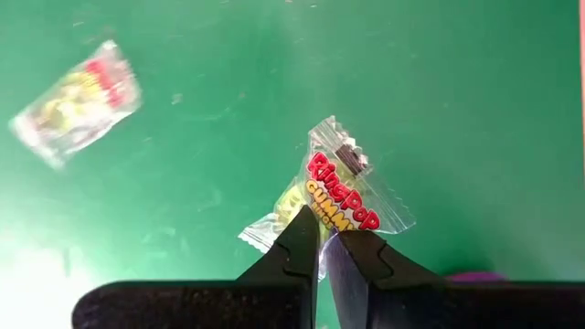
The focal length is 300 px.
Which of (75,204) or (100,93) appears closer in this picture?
(100,93)

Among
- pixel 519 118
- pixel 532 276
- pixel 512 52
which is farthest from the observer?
pixel 532 276

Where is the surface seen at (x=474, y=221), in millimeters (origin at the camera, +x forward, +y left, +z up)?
(246, -151, -45)

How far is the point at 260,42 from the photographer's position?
0.169m

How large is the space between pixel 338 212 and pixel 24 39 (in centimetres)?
18.7

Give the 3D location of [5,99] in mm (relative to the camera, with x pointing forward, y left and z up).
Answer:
(165, 162, 38)

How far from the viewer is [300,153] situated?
0.655ft

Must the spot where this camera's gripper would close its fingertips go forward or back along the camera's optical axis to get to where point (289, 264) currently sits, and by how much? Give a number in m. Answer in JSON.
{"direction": "back", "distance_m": 0.046}

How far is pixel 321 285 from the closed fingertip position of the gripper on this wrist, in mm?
164

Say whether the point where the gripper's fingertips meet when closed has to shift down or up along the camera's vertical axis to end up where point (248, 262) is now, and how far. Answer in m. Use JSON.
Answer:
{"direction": "down", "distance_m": 0.056}

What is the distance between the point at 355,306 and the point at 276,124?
0.449 feet

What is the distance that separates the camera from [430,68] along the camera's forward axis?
18.7 centimetres

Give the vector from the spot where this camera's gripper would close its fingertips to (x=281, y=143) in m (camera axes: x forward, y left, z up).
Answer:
(0.086, 0.019, 0.035)

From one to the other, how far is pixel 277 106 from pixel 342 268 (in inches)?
4.99

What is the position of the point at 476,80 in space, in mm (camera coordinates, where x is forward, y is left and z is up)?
(195, -120, 57)

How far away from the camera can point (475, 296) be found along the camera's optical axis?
3.5cm

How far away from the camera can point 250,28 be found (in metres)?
0.165

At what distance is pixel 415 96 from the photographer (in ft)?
0.635

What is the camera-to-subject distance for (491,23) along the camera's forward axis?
180 millimetres

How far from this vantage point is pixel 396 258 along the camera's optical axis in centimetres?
6.7

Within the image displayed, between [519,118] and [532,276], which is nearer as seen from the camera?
[519,118]

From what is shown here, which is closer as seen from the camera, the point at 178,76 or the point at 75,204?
the point at 178,76

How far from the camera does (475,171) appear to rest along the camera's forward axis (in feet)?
0.739

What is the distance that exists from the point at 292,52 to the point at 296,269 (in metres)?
0.142

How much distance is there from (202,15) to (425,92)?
144mm

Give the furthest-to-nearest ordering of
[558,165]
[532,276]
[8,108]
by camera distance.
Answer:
1. [532,276]
2. [558,165]
3. [8,108]

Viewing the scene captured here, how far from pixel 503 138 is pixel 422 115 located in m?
0.070
